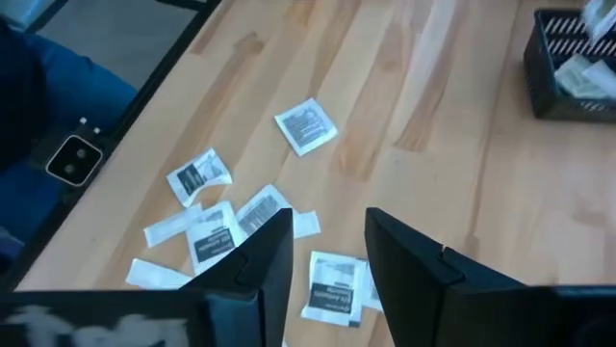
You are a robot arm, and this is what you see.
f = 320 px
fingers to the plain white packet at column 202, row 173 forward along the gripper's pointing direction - 207mm
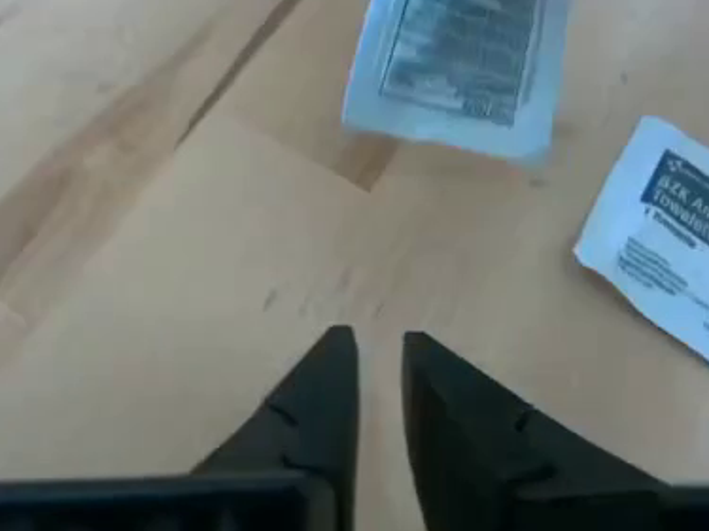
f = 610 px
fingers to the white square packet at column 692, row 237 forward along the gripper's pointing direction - 49mm
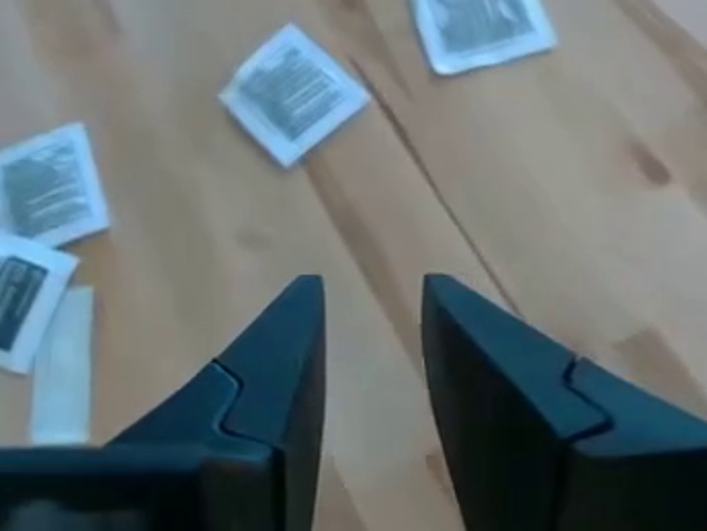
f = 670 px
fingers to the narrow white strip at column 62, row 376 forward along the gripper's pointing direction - 128mm
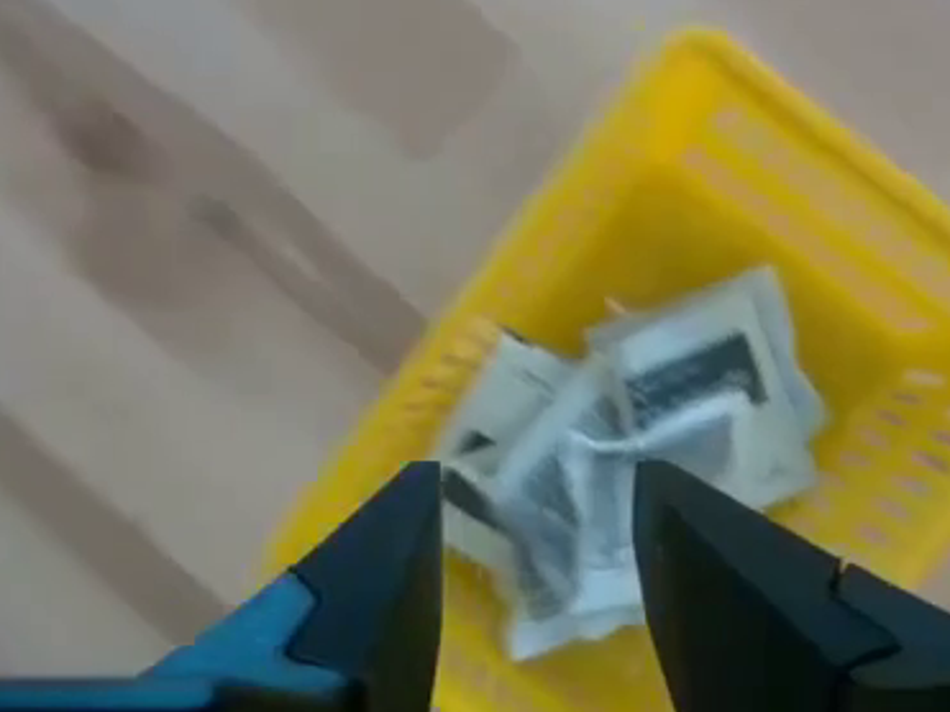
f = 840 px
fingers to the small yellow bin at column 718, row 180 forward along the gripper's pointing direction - 124mm
